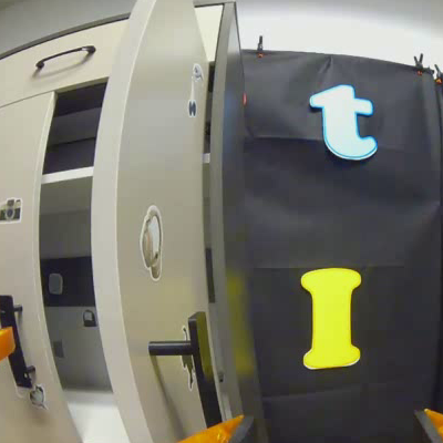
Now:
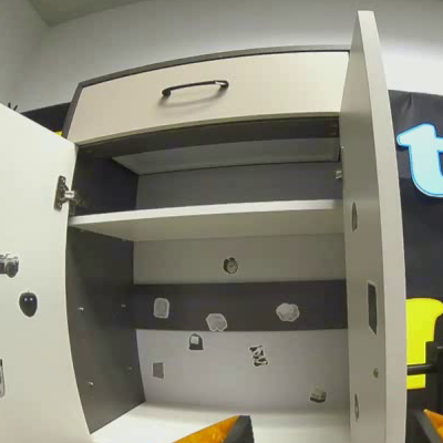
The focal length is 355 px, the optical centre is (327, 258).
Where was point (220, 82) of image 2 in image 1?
[88, 48]
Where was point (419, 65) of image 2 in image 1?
[345, 29]
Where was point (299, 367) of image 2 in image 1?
hidden
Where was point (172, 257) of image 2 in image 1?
[64, 232]
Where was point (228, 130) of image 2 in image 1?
[88, 95]
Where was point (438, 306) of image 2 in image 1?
[353, 277]
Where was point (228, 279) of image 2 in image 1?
hidden
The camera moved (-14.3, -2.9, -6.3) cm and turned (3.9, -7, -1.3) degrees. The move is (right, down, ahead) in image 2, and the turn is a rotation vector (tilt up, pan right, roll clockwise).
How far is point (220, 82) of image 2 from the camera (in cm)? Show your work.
Match in image 1: (88, 48)
Lens distortion: too large to triangulate
Depth by eye ≈ 49.3 cm
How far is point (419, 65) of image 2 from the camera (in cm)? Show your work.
Match in image 1: (345, 29)
Lens distortion: too large to triangulate
Depth by eye ≈ 125.2 cm
